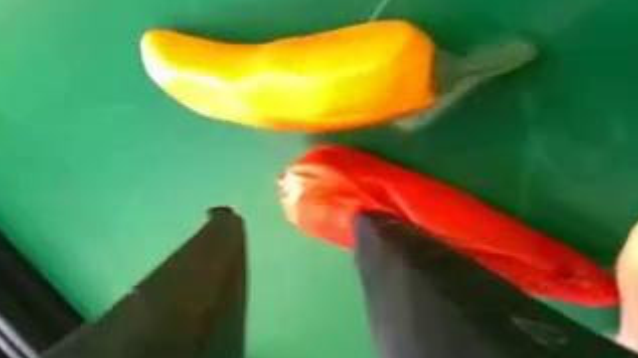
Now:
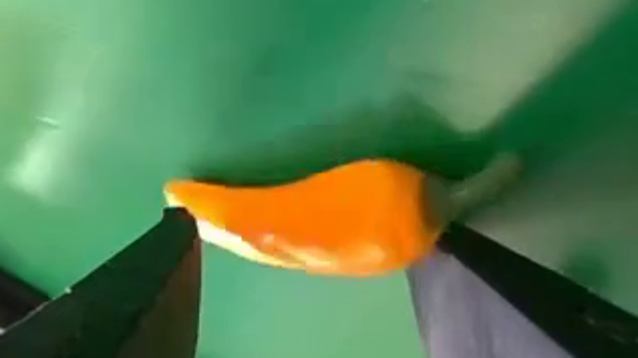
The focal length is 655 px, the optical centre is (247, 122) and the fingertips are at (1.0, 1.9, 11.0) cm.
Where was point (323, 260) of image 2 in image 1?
[291, 112]
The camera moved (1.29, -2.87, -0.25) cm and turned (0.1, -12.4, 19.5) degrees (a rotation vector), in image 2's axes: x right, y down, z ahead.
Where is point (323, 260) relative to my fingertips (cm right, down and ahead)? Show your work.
Same point in image 1: (291, 112)
Lens distortion: small
With the camera's turn undone = (291, 112) rotated by (-0.1, 12.4, -19.5) degrees = (429, 74)
Parallax in y = 74 - 260 = -186 px
Pixels from centre = 74 - 122 = -48 px
Depth = (focal length × move down - pixels from centre × move ahead) / parallax = (655 × (-2.87) - (-48) × (-0.25)) / (-186) = (-1879.85 - 12) / (-186) = -1891.85 / (-186) = 10.2 cm
Right of the camera = (x - centre x) × depth / focal length = (323 - 247) × 10.2 / 655 = 1.2 cm
Down from the camera = (y - centre y) × depth / focal length = (260 - 122) × 10.2 / 655 = 2.1 cm
Offset = (right, down, depth) - fingertips = (1.2, 2.1, 10.2) - (1.0, 1.9, 11.0) = (0.2, 0.2, -0.8) cm
Between the fingers? yes
